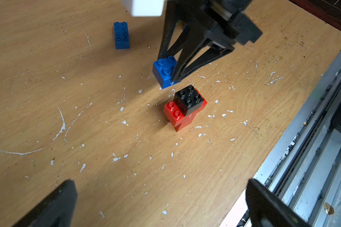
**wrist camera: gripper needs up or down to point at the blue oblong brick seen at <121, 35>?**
Up.

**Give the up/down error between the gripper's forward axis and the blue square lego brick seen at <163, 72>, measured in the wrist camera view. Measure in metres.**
Up 0.005 m.

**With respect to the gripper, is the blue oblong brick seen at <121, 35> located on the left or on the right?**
Left.

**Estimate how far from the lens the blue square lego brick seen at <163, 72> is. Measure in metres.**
0.221 m.

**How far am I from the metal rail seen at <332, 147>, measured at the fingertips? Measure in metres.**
0.414 m.

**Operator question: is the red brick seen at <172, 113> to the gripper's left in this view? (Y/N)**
N.

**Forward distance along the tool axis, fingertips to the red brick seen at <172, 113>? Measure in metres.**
0.154 m.

